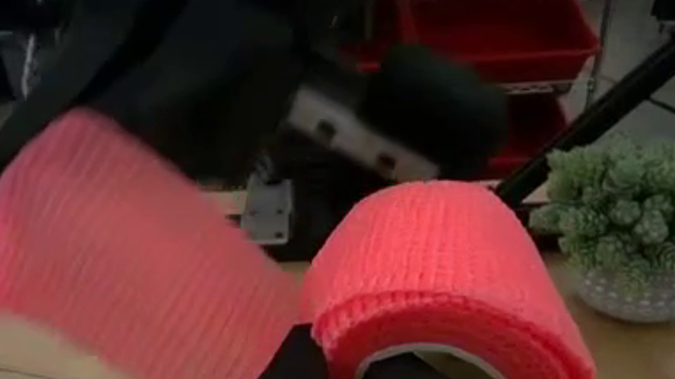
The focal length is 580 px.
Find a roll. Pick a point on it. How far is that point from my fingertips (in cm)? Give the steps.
Where the fingertips would meet: at (338, 355), depth: about 11.0 cm
Roll: at (429, 284), depth: about 8.9 cm
Forward = object depth - fingertip depth = 8.9 - 11.0 = -2.1 cm
Right of the fingertips: about 1.2 cm
Down from the fingertips: about -1.4 cm
Distance = sqrt(forward^2 + right^2 + down^2) = sqrt((-2.1)^2 + 1.2^2 + (-1.4)^2) = 2.8 cm
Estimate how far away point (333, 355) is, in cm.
9.2
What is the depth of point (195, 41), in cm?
15.1
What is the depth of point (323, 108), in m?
0.174
